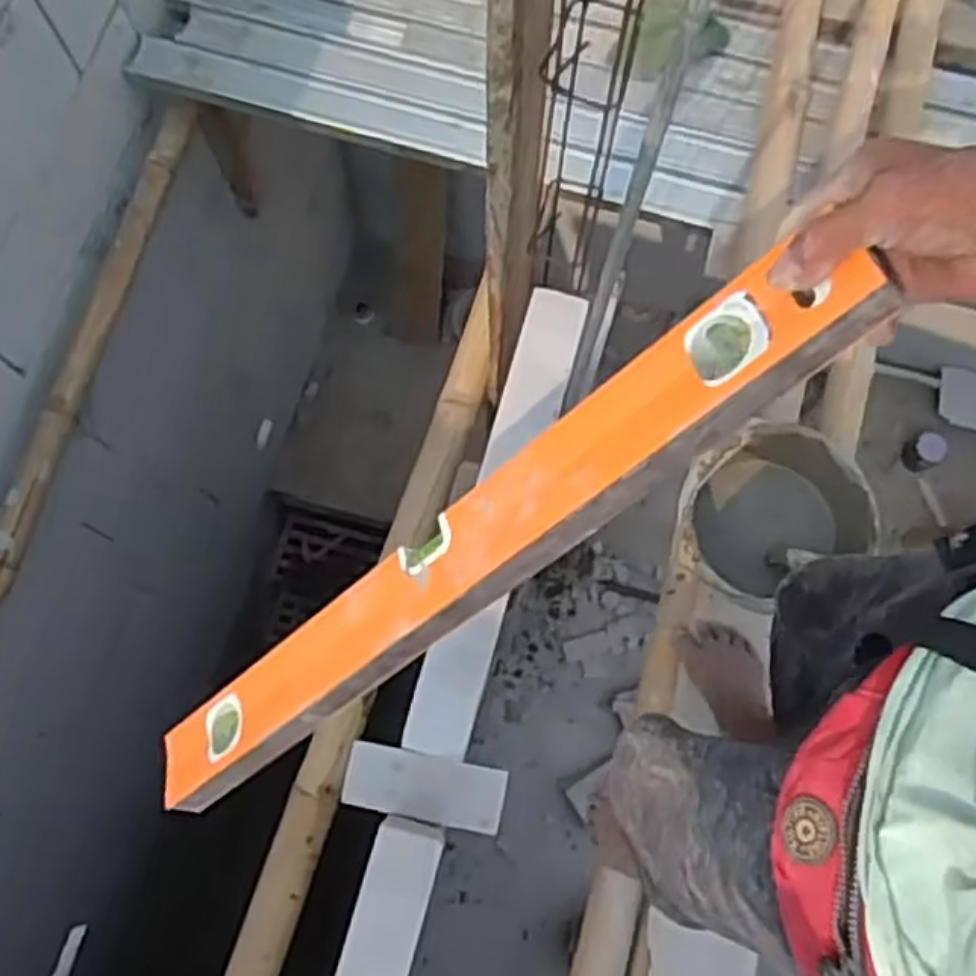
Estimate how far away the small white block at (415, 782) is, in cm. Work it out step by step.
Edge pixels: (345, 772), (503, 806)
Physical size ≈ 20.3 cm
Size in the image = sqrt((503 - 345)^2 + (806 - 772)^2) = 162 px
Focal length ≈ 950 px
Distance = focal length * physical size / size in the image = 950 * 20.3 / 162 = 119.0 cm
